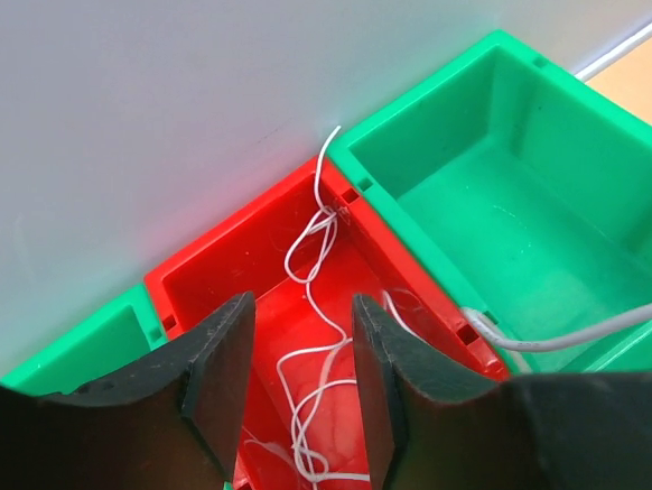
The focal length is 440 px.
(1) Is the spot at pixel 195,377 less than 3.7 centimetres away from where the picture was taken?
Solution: no
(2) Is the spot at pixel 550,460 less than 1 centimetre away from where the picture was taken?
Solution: no
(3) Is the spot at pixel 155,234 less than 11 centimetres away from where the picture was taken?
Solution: no
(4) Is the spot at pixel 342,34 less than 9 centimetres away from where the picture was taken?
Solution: no
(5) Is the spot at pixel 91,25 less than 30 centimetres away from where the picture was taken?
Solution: yes
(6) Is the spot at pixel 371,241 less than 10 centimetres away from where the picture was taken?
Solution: no
